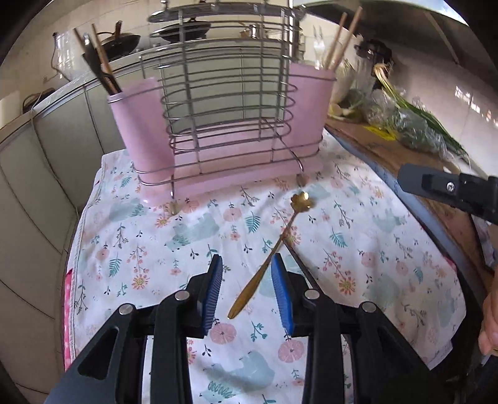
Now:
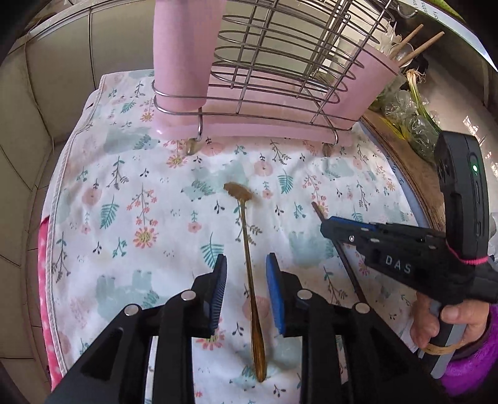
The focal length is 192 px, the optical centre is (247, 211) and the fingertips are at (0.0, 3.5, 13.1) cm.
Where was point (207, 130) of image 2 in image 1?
[179, 194]
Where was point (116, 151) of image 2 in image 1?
[118, 219]
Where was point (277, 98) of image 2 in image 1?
[230, 150]
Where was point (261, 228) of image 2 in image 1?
[229, 267]
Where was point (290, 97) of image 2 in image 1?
[242, 144]
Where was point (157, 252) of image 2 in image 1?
[148, 291]
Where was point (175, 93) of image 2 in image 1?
[148, 169]
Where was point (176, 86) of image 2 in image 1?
[147, 164]
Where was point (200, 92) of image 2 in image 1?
[167, 163]
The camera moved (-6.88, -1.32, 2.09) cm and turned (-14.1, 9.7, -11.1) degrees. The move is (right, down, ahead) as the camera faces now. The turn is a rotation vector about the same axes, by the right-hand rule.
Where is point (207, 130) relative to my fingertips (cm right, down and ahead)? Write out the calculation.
In image 1: (179, 194)
Lens distortion: small
Without the rotation = (179, 194) rotated by (14.1, -9.7, 11.1) degrees = (144, 122)
Parallax in x = 144 − 207 = -63 px
Pixels from centre = 144 − 247 = -103 px
Depth = (focal length × move right − pixels from centre × move ahead) ÷ parallax = (192 × (-6.88) − (-103) × 2.09) ÷ (-63) = (-1320.96 − (-215.27)) ÷ (-63) = -1105.69 ÷ (-63) = 17.6 cm
Right of the camera ≈ -3.9 cm
Down from the camera ≈ -8.0 cm
Offset = (right, down, depth) − fingertips = (-3.9, -8.0, 17.6) − (0.0, 3.5, 13.1) = (-3.9, -11.5, 4.5) cm
Between the fingers? no
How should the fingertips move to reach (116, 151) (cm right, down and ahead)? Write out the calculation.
In image 1: (118, 219)
Lens distortion: too large to triangulate
Depth by eye ≈ 16.5 cm
Right of the camera ≈ -14.1 cm
Down from the camera ≈ -6.5 cm
Offset = (right, down, depth) − fingertips = (-14.1, -6.5, 16.5) − (0.0, 3.5, 13.1) = (-14.1, -10.0, 3.4) cm
Between the fingers? no
